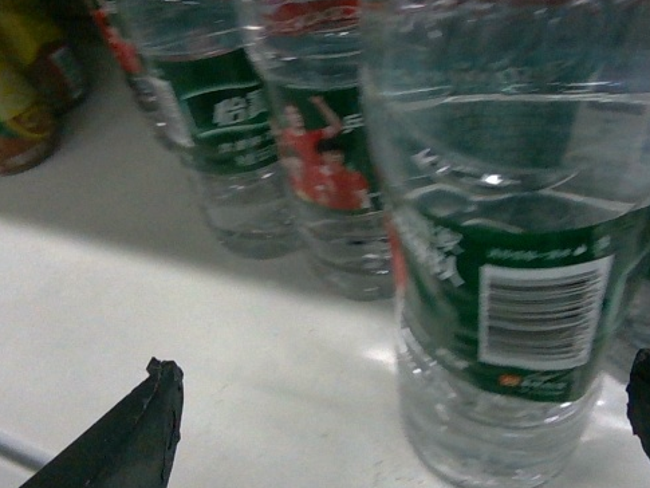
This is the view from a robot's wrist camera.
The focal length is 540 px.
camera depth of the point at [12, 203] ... 34.9 cm
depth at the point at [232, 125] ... 21.6 cm
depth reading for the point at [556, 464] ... 17.0 cm
